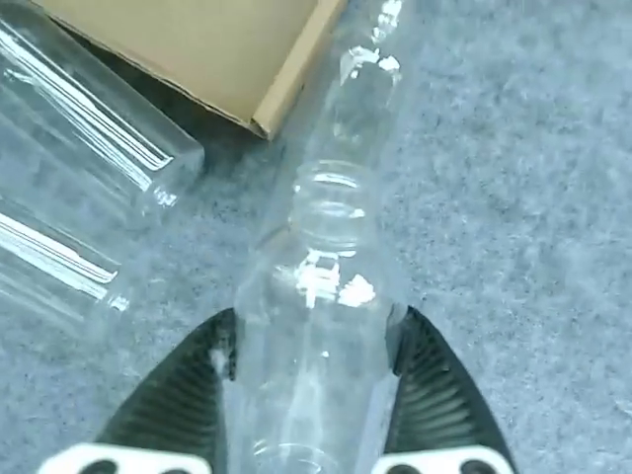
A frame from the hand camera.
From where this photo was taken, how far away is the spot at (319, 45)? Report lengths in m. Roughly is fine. 0.18 metres
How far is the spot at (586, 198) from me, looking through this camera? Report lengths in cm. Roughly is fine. 20 centimetres
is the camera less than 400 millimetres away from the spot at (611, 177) yes
